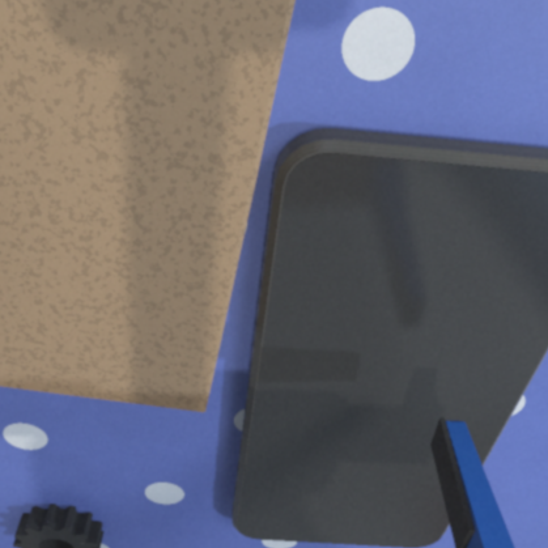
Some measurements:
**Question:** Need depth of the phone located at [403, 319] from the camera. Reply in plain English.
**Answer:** Looks like 0.14m.

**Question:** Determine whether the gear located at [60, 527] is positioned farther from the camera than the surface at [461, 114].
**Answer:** Yes

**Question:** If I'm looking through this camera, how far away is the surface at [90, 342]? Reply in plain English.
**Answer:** I'd say 0.12m.

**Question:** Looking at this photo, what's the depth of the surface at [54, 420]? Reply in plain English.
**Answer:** Roughly 0.18m.

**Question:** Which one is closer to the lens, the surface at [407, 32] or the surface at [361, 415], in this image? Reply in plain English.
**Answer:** The surface at [407, 32], it seems.

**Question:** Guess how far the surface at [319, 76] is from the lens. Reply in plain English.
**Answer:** Approximately 0.11m.

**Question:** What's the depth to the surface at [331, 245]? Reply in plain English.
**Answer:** Approximately 0.13m.

